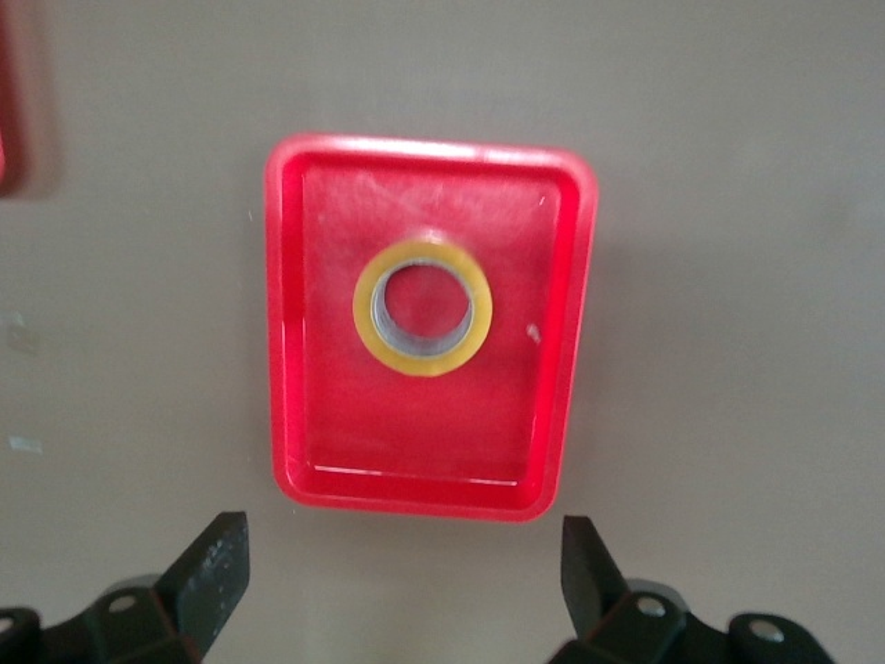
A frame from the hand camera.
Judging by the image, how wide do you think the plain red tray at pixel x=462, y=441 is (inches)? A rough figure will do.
around 10 inches
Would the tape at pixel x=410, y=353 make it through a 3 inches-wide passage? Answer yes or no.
no
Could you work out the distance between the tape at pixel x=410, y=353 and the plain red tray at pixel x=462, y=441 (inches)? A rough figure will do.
around 4 inches
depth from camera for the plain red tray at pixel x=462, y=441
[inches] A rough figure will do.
around 20 inches
